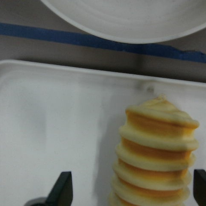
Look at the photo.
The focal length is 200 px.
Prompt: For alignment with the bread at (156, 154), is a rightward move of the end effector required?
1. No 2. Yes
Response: 2.

